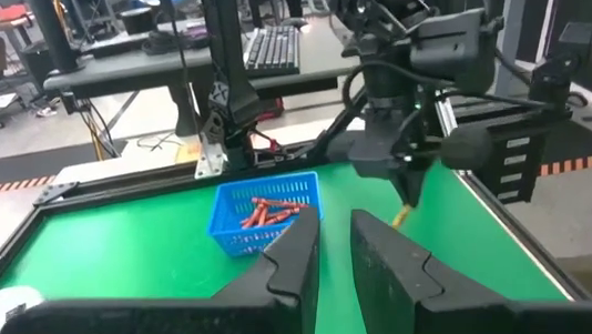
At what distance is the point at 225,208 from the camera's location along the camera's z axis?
0.537m

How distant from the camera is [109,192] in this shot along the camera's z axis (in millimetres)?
667

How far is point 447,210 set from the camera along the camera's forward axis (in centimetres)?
51.7

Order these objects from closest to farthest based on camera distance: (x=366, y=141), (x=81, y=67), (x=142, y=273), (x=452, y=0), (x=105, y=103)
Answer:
(x=366, y=141), (x=142, y=273), (x=452, y=0), (x=81, y=67), (x=105, y=103)

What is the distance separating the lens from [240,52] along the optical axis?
559mm

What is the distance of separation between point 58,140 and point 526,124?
355.6cm

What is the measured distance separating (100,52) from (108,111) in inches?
106.17

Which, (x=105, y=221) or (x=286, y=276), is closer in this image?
(x=286, y=276)

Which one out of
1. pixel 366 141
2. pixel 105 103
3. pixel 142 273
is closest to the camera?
pixel 366 141

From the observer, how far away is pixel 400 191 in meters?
0.450

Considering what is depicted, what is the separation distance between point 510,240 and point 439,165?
187 mm

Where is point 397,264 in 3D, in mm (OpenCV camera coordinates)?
(20, 19, 71)

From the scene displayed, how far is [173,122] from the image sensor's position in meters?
3.030

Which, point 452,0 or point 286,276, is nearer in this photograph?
point 286,276

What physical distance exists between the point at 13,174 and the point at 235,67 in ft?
9.800

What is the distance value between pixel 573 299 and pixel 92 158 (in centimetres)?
305.9

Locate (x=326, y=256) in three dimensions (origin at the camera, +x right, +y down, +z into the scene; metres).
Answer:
(0.040, 0.119, 0.476)

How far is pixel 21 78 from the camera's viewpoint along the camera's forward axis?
4.060 meters

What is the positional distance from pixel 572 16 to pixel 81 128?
159.10 inches

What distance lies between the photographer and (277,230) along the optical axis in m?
0.468

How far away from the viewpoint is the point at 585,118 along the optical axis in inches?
88.39

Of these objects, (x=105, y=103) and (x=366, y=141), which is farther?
(x=105, y=103)

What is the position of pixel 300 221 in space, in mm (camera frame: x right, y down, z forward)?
(1, 14, 96)
